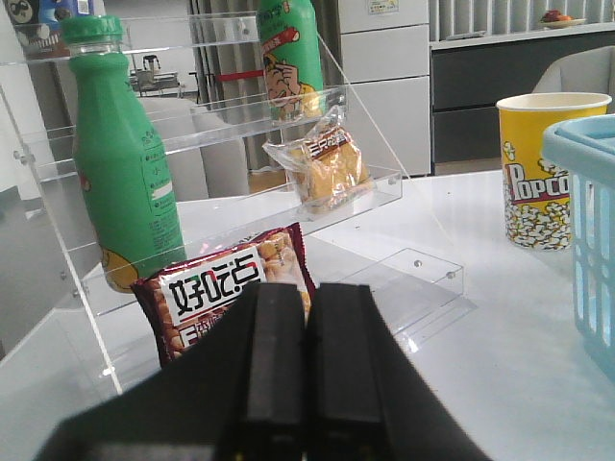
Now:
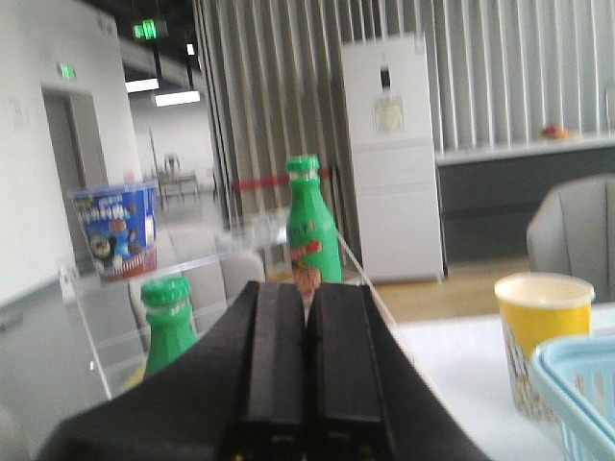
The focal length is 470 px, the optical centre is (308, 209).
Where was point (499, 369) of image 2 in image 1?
[492, 210]
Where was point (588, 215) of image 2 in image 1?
[590, 85]
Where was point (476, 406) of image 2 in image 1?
[466, 239]
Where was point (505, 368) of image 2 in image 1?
[499, 208]
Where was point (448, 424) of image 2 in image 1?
on the gripper
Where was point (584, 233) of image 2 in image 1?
hidden
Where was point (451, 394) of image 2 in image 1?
[440, 230]
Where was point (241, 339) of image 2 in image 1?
on the gripper
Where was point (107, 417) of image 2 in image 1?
on the gripper
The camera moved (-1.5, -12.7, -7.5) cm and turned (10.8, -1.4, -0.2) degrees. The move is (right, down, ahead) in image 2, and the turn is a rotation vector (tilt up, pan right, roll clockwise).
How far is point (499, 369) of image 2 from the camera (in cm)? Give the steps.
Same point in image 1: (492, 210)
Lens distortion: small
Without the rotation = (492, 210) rotated by (-10.8, 1.4, 0.2) degrees = (509, 301)
Disparity in y = 301 − 369 = -68 px
Pixels from centre = 301 − 209 = 92 px
Depth = (focal length × move down − pixels from centre × move ahead) / disparity = (470 × (-12.7) − 92 × (-7.5)) / (-68) = (-5969 − (-690)) / (-68) = -5279 / (-68) = 77.6 cm
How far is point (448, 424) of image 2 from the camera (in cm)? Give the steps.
Same point in image 1: it moves with the camera, so can't triangulate
Depth ≈ 7.0 cm
